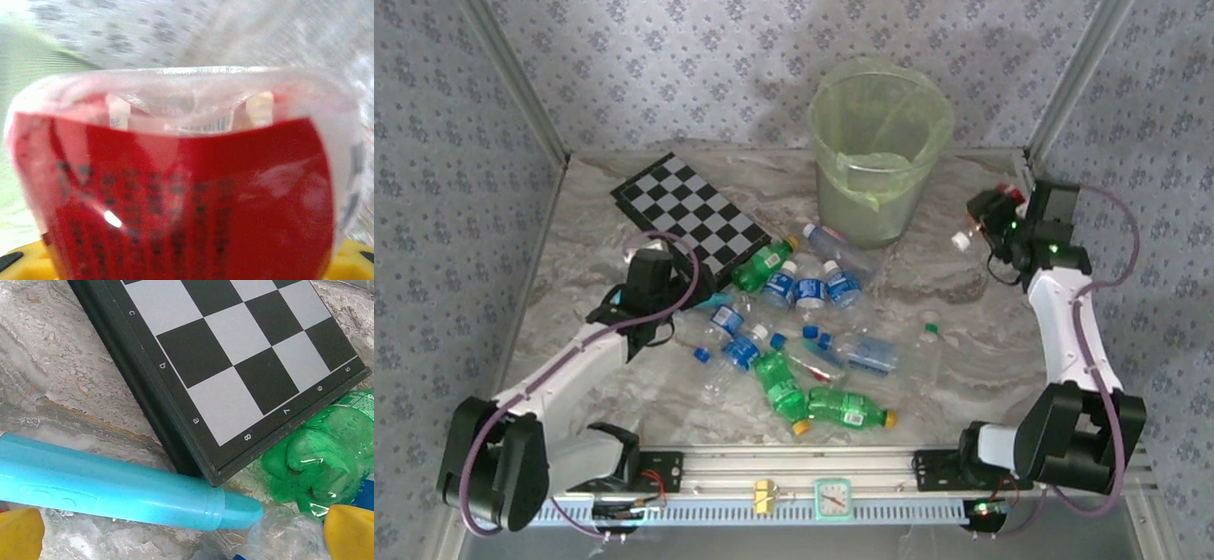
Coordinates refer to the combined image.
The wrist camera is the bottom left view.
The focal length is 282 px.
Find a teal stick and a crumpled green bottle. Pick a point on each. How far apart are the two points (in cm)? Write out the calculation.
Teal stick: pixel (103, 484), depth ≈ 15.1 cm
Crumpled green bottle: pixel (324, 452), depth ≈ 17.2 cm
Difference across the image ≈ 13.2 cm
Depth difference = 17.2 - 15.1 = 2.1 cm
Distance = √(difference across the image² + depth difference²) = √(13.2² + 2.1²) = 13.4 cm
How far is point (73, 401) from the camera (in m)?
0.19
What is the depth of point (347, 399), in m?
0.21
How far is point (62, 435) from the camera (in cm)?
18.2
